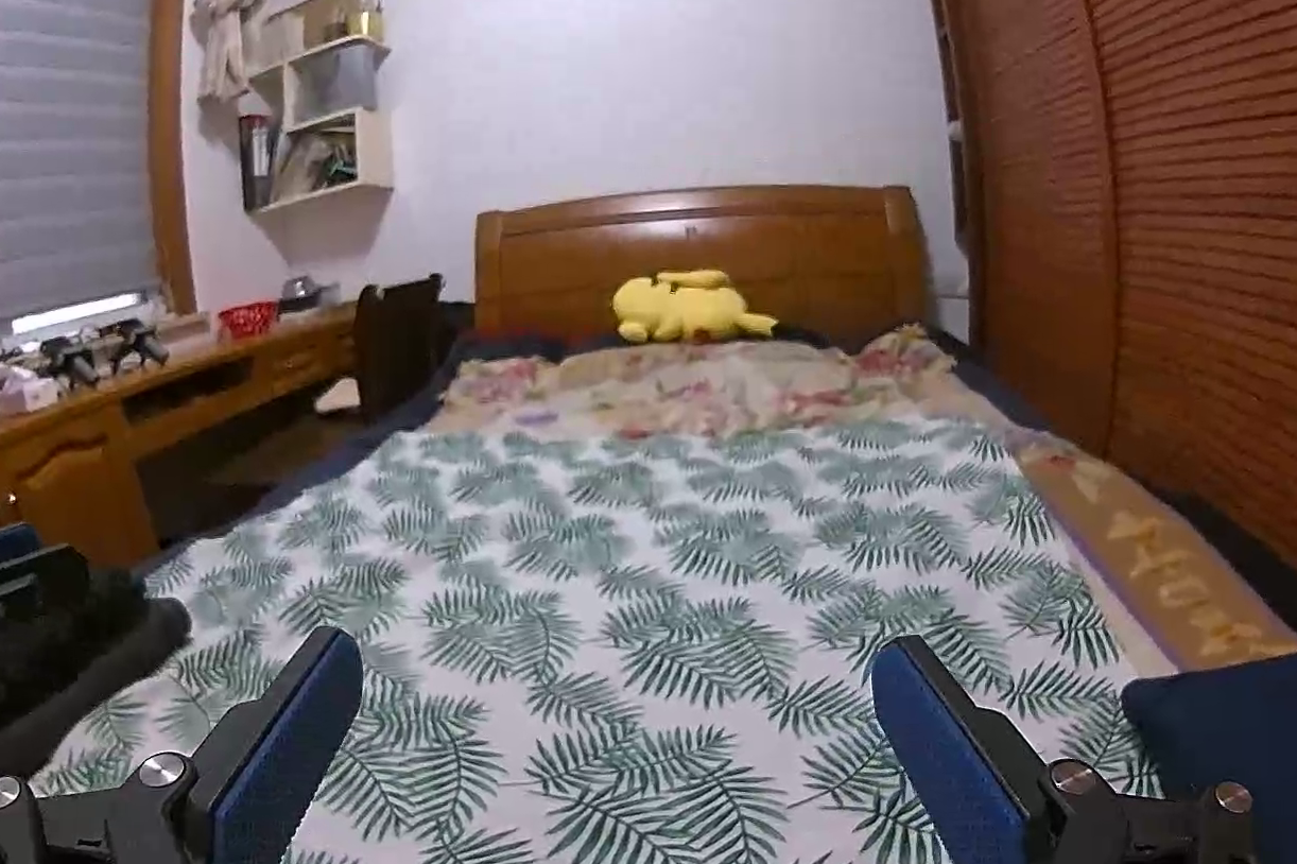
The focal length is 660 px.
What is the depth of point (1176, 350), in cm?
70.5
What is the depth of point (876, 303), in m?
1.903
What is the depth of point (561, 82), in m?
1.978
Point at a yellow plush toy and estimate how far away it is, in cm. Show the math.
Position in the image: (678, 305)
Endpoints: (614, 308), (745, 303)
Size in pixels = √((745 - 614)² + (308 - 303)²) = 131 px
True size ≈ 38.3 cm
Depth = focal length · true size / size in pixels = 660 · 38.3 / 131 = 193.0 cm
